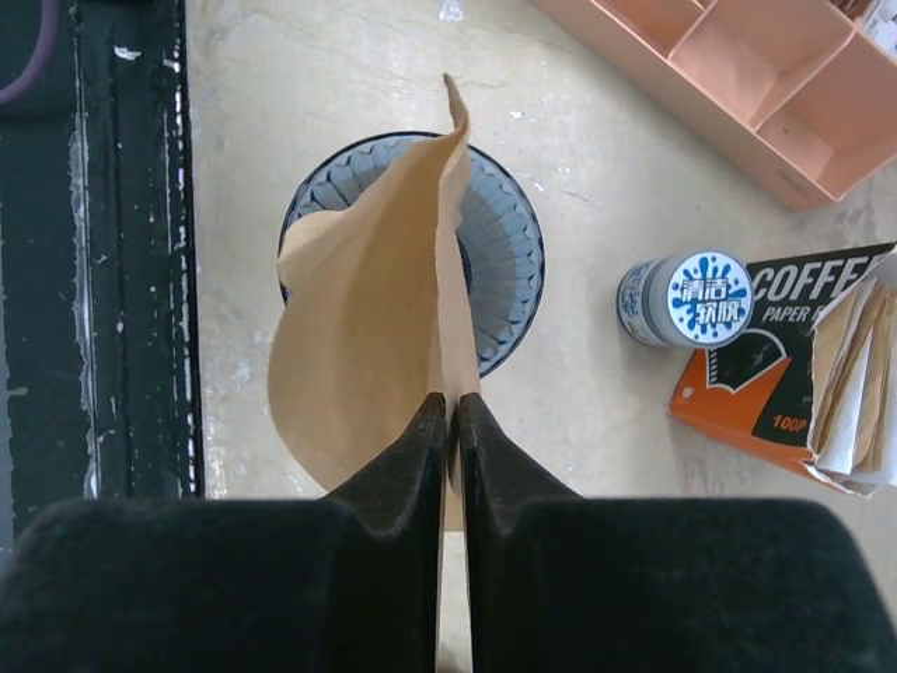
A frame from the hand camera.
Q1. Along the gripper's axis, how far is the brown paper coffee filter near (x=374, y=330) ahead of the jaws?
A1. 0.9 centimetres

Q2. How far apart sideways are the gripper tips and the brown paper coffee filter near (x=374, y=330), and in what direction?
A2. left by 2.0 centimetres

